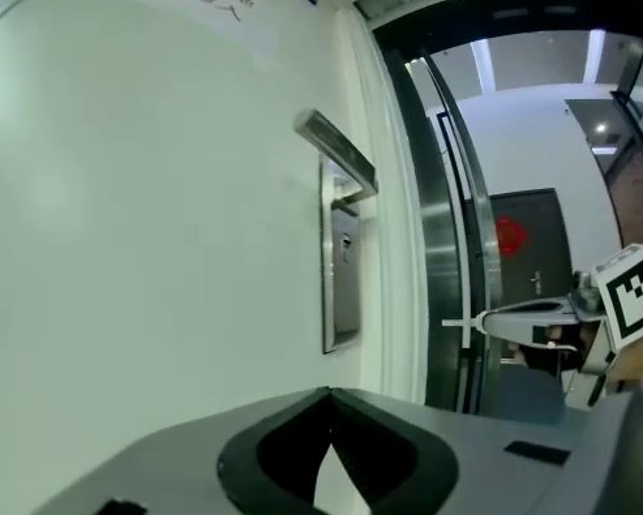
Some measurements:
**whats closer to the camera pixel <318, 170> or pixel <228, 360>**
pixel <228, 360>

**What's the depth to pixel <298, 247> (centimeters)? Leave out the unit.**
20.6

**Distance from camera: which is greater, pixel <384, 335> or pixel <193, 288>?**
pixel <384, 335>

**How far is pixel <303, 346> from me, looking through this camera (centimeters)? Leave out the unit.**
18.9

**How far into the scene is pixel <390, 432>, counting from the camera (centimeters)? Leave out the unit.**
5.1

